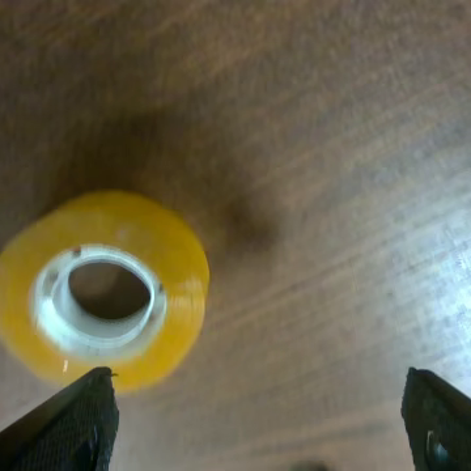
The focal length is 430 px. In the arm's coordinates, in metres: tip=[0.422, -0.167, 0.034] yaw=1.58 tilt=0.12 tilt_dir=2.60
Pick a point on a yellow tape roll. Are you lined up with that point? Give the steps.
Yellow tape roll: pixel (111, 228)
Where the gripper would land: (255, 300)
Offset right in the image ~ -0.036 m
Offset up in the image ~ 0.030 m
Image right, in the arm's axes = (cos(yaw), sin(yaw)) = (cos(1.58), sin(1.58)) = (-0.009, 1.000)
Image up, in the arm's axes = (-sin(yaw), cos(yaw)) = (-1.000, -0.009)
Move = offset right * image right + offset up * image up = -0.036 * (-0.009, 1.000) + 0.030 * (-1.000, -0.009) = (-0.030, -0.036) m
New position = tip + move = (0.422, -0.167) + (-0.030, -0.036) = (0.392, -0.203) m
Distance to move = sqrt((-0.030)**2 + (-0.036)**2) = 0.047 m
Lined up (within 0.02 m)? 0.047 >= 0.02, so no
